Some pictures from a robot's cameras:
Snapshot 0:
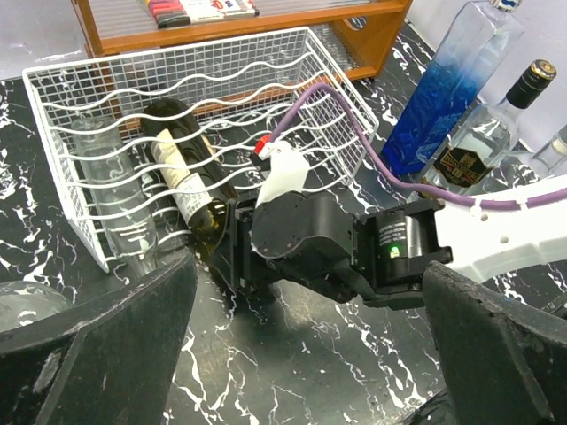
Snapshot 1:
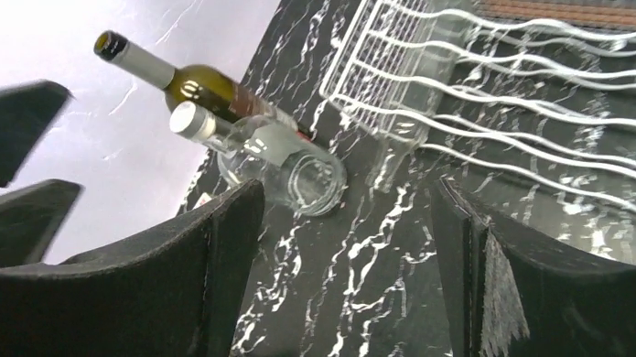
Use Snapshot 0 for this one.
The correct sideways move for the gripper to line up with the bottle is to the right.
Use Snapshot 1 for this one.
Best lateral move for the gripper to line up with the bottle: left.
